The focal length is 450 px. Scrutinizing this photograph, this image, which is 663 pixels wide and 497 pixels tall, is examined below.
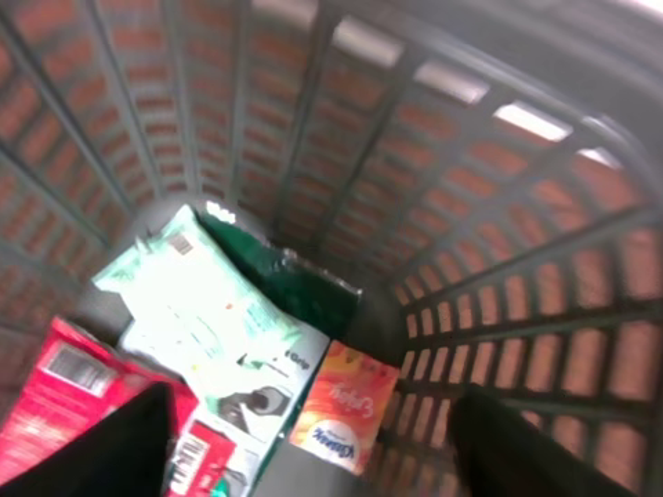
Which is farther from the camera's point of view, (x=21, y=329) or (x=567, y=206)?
(x=21, y=329)

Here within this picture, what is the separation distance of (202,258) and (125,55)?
15.0 centimetres

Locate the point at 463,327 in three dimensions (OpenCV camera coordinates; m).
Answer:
(0.078, 0.047, 0.271)

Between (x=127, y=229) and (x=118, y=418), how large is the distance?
0.870ft

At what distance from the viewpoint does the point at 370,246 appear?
0.29 meters

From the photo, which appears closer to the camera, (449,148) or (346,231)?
(449,148)

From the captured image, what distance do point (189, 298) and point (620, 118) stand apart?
0.26m

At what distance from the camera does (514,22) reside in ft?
0.45

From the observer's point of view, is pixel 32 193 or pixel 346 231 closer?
pixel 32 193

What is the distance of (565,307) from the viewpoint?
0.662 ft

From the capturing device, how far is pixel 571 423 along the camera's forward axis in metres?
0.18

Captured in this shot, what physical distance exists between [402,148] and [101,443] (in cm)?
16.6

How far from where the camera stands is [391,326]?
343 mm

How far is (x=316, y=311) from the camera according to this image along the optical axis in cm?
33.6

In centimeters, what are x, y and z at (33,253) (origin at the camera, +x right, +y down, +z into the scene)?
(-15.9, 0.3, 23.1)

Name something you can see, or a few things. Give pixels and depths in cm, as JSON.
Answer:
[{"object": "orange pack", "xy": [346, 409], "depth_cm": 31.0}, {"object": "red pack", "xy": [58, 388], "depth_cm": 26.5}, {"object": "white-green pouch", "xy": [212, 297], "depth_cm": 30.4}]

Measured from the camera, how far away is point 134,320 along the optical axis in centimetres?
30.4

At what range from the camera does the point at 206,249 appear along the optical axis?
1.055 feet
